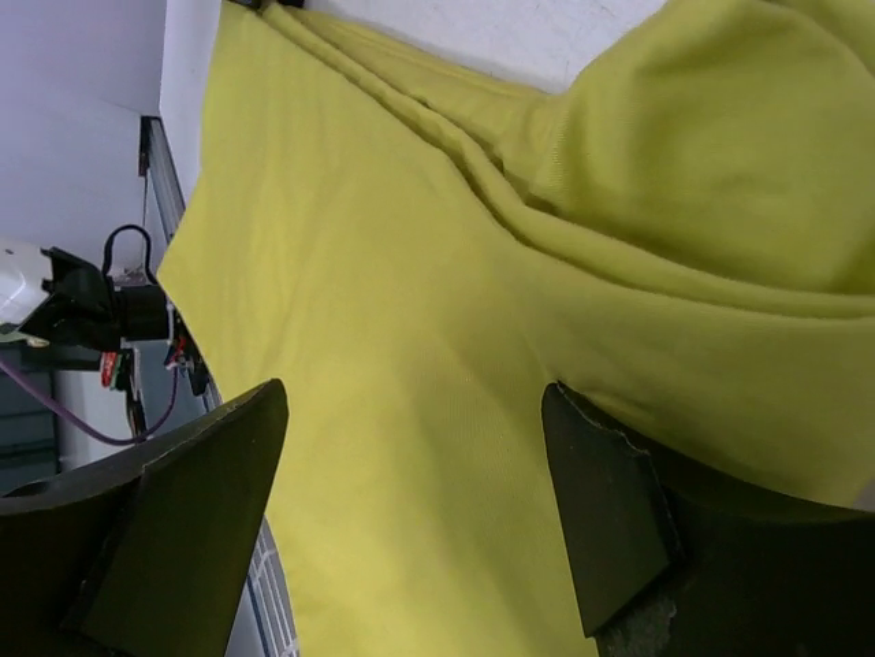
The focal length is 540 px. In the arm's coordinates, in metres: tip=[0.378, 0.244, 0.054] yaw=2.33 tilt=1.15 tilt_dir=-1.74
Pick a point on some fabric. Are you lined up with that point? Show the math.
Fabric: at (420, 240)
Where the gripper would land if it went straight down: (483, 387)
Error right in the picture ≈ -0.031 m
Error up in the picture ≈ 0.047 m
Picture right, in the arm's axes = (cos(yaw), sin(yaw)) = (cos(2.33), sin(2.33)) = (-0.688, 0.725)
Picture up, in the arm's axes = (-sin(yaw), cos(yaw)) = (-0.725, -0.688)
Move = error right × picture right + error up × picture up = -0.031 × (-0.688, 0.725) + 0.047 × (-0.725, -0.688) = (-0.013, -0.055) m
New position = tip + move = (0.378, 0.244) + (-0.013, -0.055) = (0.365, 0.189) m
Distance to move = √((-0.013)² + (-0.055)²) = 0.057 m
Lined up (within 0.02 m)? 0.057 ≥ 0.02, so no
